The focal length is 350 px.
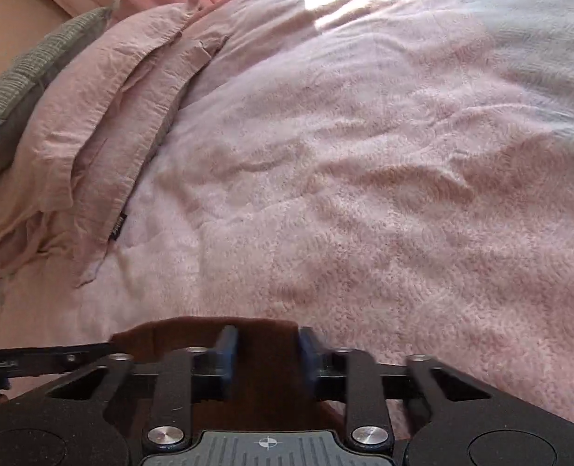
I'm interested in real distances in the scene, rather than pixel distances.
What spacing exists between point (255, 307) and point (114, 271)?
0.225 m

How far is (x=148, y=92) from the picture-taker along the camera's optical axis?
0.467 m

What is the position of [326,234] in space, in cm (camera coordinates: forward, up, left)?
(20.0, -0.1, -2.3)

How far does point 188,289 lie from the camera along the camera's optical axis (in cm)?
23.8

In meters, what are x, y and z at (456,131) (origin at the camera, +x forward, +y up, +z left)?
(0.192, 0.064, -0.106)

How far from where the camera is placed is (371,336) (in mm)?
152

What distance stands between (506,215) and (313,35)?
0.355 m

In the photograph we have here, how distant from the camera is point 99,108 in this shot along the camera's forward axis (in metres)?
0.393

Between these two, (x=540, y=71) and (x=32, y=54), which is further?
(x=32, y=54)

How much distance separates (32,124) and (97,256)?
0.206 m

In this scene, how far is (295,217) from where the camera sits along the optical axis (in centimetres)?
22.2

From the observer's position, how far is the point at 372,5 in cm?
36.0

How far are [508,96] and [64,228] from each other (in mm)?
502

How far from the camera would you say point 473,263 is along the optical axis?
0.147 meters

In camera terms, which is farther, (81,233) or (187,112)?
(187,112)

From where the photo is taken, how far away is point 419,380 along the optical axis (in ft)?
0.250

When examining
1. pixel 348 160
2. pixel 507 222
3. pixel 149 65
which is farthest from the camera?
pixel 149 65

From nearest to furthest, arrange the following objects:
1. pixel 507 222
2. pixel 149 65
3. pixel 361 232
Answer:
pixel 507 222
pixel 361 232
pixel 149 65

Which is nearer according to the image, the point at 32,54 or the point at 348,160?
the point at 348,160

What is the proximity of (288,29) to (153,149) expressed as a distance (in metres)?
0.263

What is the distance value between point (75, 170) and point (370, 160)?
1.127ft

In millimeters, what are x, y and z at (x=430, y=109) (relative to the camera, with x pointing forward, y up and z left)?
(214, 85, -99)

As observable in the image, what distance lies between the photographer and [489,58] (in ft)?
0.675
